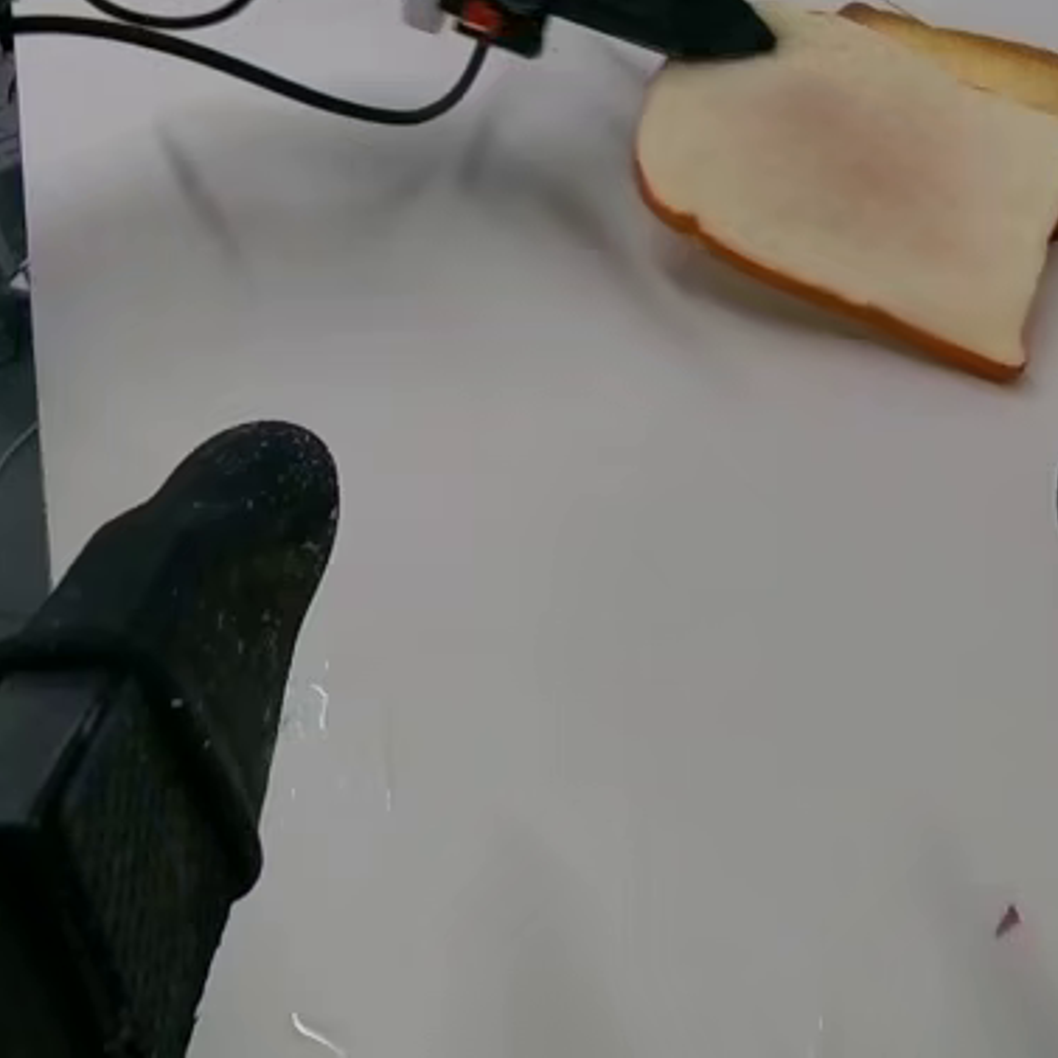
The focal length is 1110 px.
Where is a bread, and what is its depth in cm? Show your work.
Location: (888, 189)
Endpoints: (655, 83), (1046, 255)
Size in pixels = √((1046 − 655)² + (255 − 83)²) = 427 px
True size ≈ 13.1 cm
Depth = focal length × true size ÷ size in pixels = 1110 × 13.1 ÷ 427 = 34.1 cm
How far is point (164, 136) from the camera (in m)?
0.431
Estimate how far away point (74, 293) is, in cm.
35.9
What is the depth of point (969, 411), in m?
0.307
